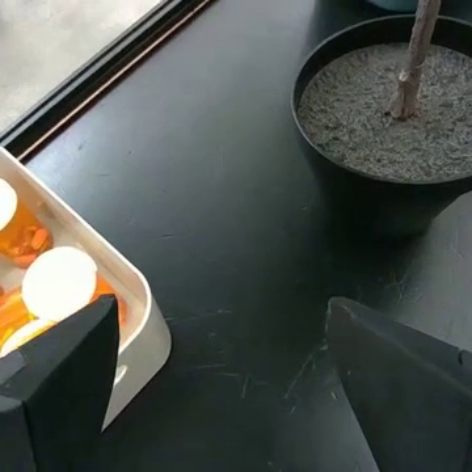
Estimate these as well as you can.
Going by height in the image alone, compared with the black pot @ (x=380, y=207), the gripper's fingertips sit lower.
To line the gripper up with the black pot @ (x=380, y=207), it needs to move 0.099 m right.
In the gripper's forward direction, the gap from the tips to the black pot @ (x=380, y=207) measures 0.135 m.
